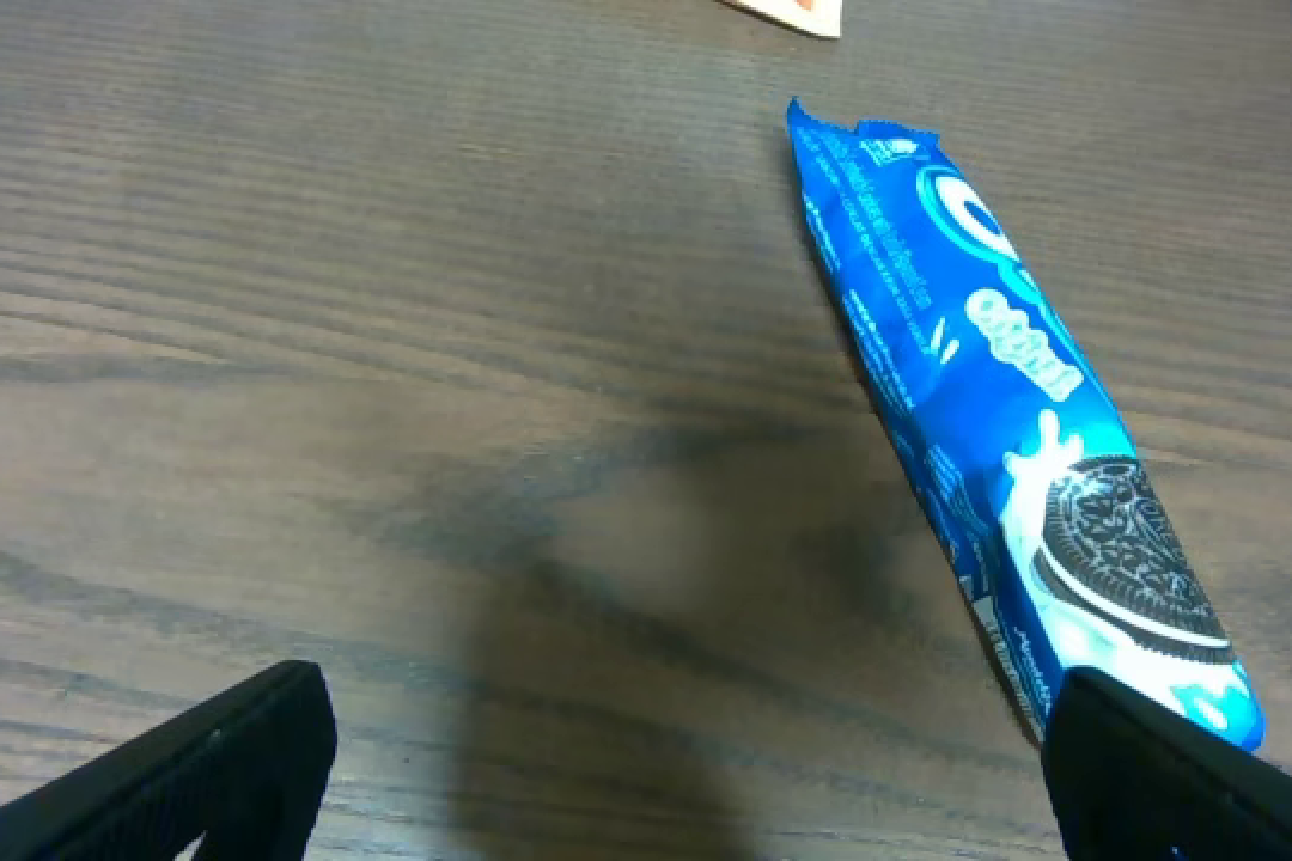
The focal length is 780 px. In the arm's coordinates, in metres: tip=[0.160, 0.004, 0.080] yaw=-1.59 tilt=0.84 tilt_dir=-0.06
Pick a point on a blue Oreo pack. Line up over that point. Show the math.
Blue Oreo pack: at (1085, 594)
Spot straight below the gripper: (659, 725)
Offset right in the image: about 0.085 m
Offset up in the image: about 0.025 m
Image right, in the arm's axes = (cos(yaw), sin(yaw)) = (cos(-1.59), sin(-1.59)) = (-0.019, -1.000)
Image up, in the arm's axes = (-sin(yaw), cos(yaw)) = (1.000, -0.019)
Move = offset right * image right + offset up * image up = 0.085 * (-0.019, -1.000) + 0.025 * (1.000, -0.019) = (0.023, -0.085) m
Target = tip + move = (0.160, 0.004) + (0.023, -0.085) = (0.183, -0.081) m
Distance to move = sqrt(0.023^2 + (-0.085)^2) = 0.088 m
Lined up before the move (within 0.02 m)? 0.088 >= 0.02, so no
